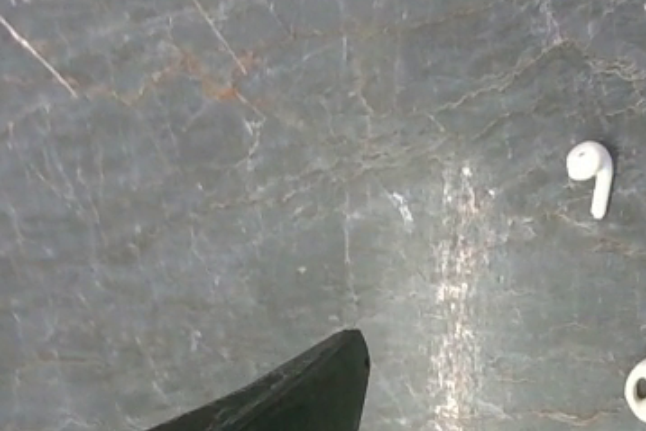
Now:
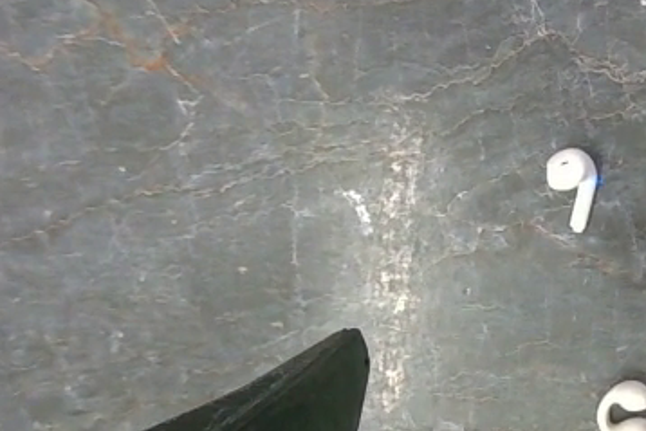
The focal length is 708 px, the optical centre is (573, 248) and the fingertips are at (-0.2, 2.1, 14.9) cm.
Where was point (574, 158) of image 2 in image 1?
[590, 149]
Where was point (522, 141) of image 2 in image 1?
[544, 139]
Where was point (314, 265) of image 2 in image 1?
[365, 263]
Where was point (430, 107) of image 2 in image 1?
[461, 114]
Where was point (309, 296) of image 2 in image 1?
[360, 291]
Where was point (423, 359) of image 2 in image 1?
[463, 345]
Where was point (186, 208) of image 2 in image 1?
[254, 217]
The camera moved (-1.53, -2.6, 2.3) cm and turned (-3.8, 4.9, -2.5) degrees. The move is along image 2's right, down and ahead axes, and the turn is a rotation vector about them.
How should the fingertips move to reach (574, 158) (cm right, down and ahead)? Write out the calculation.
In image 1: (590, 149)
Lens distortion: small
Without the rotation = (590, 149) rotated by (3.8, -4.9, 2.5) degrees = (535, 100)
Parallax in y = 100 - 158 = -58 px
Pixels from centre = 100 - 248 = -148 px
Depth = (focal length * move down - pixels from centre * move ahead) / parallax = (708 * (-2.6) - (-148) * 2.3) / (-58) = (-1840.8 - (-340.4)) / (-58) = -1500.4 / (-58) = 25.9 cm
Right of the camera = (x - centre x) * depth / focal length = (574 - 573) * 25.9 / 708 = 0.0 cm
Down from the camera = (y - centre y) * depth / focal length = (158 - 248) * 25.9 / 708 = -3.3 cm
From the fingertips = (right, down, depth) - fingertips = (0.0, -3.3, 25.9) - (-0.2, 2.1, 14.9) = (0.2, -5.4, 11.0) cm
Would the fingertips close on that exact spot? no
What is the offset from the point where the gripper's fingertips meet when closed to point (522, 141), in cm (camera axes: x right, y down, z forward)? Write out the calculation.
In image 1: (544, 139)
Lens distortion: small
Without the rotation = (544, 139) rotated by (3.8, -4.9, 2.5) degrees = (488, 87)
Parallax in y = 87 - 141 = -54 px
Pixels from centre = 87 - 248 = -161 px
Depth = (focal length * move down - pixels from centre * move ahead) / parallax = (708 * (-2.6) - (-161) * 2.3) / (-54) = (-1840.8 - (-370.3)) / (-54) = -1470.5 / (-54) = 27.2 cm
Right of the camera = (x - centre x) * depth / focal length = (522 - 573) * 27.2 / 708 = -2.0 cm
Down from the camera = (y - centre y) * depth / focal length = (141 - 248) * 27.2 / 708 = -4.1 cm
From the fingertips = (right, down, depth) - fingertips = (-2.0, -4.1, 27.2) - (-0.2, 2.1, 14.9) = (-1.8, -6.2, 12.3) cm
Would the fingertips close on that exact spot? no
